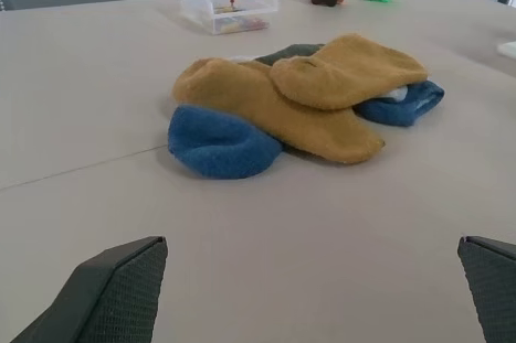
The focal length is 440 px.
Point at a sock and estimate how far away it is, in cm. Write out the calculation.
Pixel: (224, 86)
Opposite edges: (187, 69), (381, 146)
Apparent span = √((381 - 187)² + (146 - 69)²) = 209 px
Actual span ≈ 16.9 cm
Distance = focal length × actual span / apparent span = 440 × 16.9 / 209 = 35.6 cm
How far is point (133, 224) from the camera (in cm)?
25.4
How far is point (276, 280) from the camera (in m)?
0.226
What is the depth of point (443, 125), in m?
0.384
